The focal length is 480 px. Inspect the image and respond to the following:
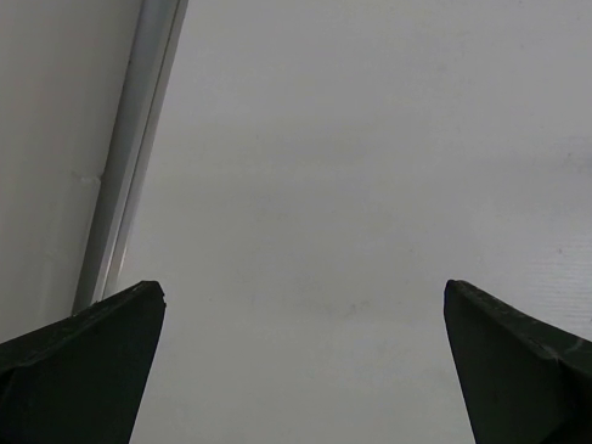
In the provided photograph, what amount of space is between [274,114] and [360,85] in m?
0.07

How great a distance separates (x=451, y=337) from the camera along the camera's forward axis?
140 mm

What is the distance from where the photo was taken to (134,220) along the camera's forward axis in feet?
1.34

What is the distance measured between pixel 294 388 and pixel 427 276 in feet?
0.38

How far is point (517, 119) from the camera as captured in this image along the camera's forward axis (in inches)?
13.05

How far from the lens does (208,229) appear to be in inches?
14.95

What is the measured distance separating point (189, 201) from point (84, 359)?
29.7 cm

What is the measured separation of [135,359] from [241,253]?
233 millimetres

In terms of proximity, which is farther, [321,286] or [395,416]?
[321,286]

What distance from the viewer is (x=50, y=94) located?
0.43 metres

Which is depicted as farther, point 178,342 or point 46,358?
point 178,342

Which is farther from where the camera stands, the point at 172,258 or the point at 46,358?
the point at 172,258

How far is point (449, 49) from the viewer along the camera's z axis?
36.7cm

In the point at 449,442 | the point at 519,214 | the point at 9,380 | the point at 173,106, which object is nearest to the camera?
the point at 9,380

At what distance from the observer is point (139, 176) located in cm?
42.4

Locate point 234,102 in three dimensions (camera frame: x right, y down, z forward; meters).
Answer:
(-0.053, -0.102, 0.414)

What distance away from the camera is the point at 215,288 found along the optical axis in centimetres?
36.0

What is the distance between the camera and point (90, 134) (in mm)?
483

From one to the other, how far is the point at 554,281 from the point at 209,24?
0.37 metres

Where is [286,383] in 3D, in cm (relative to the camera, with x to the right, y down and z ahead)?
(-0.7, 11.0, 32.0)

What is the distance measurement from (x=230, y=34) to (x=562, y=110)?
0.29 metres

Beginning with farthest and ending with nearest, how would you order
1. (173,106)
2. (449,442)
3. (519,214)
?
(173,106) > (519,214) > (449,442)

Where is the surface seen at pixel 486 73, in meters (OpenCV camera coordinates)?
(0.142, -0.110, 0.351)
